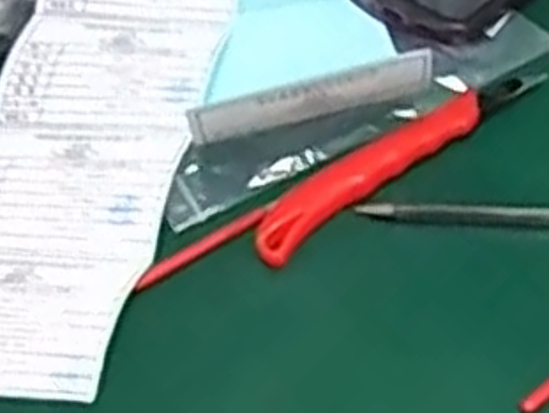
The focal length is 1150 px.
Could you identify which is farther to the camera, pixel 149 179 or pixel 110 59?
pixel 110 59

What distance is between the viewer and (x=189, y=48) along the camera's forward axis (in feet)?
1.78

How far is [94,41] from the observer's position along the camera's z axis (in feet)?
1.84

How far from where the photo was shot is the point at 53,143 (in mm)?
524

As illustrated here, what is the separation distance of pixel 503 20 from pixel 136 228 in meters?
0.21

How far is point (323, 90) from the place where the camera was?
0.47m

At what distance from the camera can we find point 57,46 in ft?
1.84

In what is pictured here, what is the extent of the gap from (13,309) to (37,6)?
0.19 m

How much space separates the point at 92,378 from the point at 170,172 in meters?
0.11

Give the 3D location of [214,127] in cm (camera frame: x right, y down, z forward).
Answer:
(-2.4, -3.2, 46.6)

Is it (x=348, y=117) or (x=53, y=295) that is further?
(x=348, y=117)

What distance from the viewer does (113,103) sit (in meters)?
0.53

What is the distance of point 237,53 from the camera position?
552 millimetres

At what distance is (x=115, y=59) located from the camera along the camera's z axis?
1.808 feet

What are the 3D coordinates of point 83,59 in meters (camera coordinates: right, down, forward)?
(-0.090, -0.070, 0.555)

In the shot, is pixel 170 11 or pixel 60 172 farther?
pixel 170 11

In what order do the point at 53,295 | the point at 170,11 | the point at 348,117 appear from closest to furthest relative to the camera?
the point at 53,295 < the point at 348,117 < the point at 170,11

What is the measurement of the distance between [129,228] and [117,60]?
0.352 ft

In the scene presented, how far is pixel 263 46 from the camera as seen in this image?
1.842ft

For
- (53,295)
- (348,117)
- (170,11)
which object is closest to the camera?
(53,295)

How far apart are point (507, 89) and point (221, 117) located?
133 millimetres

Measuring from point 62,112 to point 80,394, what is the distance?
0.526ft

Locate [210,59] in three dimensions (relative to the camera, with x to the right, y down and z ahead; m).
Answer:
(-0.029, -0.069, 0.540)
